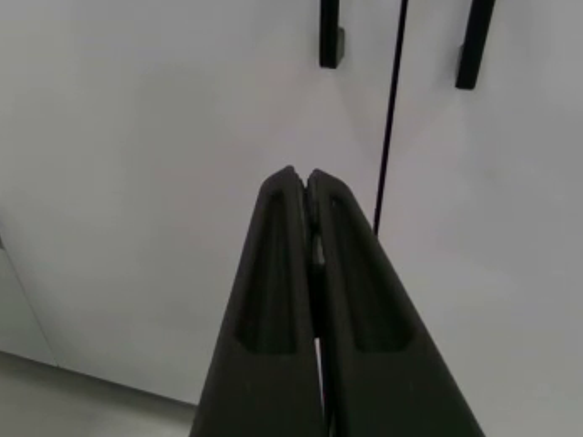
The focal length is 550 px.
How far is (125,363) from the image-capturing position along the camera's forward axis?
670 millimetres

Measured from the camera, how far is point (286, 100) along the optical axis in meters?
0.378

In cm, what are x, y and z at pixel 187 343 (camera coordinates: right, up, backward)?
(-11.9, -14.0, -60.6)

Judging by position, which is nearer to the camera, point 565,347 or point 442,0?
point 442,0

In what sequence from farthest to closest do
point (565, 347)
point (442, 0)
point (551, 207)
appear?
point (565, 347), point (551, 207), point (442, 0)

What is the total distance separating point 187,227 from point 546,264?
292mm

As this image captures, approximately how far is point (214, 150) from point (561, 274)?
278mm

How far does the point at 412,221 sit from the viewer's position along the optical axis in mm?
420

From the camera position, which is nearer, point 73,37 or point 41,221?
point 73,37

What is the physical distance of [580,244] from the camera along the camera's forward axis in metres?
0.397

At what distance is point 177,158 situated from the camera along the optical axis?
43.7 cm

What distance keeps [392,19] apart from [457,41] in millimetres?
42

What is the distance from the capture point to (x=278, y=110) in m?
0.385

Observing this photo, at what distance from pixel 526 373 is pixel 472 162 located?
0.227 metres

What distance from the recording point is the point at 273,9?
13.29 inches

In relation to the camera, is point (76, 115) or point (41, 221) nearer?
point (76, 115)

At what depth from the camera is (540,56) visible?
1.056ft

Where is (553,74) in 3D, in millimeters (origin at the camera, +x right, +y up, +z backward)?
(153, 85, -327)

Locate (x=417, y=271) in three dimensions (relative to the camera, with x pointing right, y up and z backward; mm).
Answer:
(100, -43, -451)

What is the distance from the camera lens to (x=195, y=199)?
460 millimetres

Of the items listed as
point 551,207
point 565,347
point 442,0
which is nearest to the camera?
point 442,0

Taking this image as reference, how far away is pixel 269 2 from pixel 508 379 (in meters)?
0.387

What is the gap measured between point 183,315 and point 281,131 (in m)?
0.263
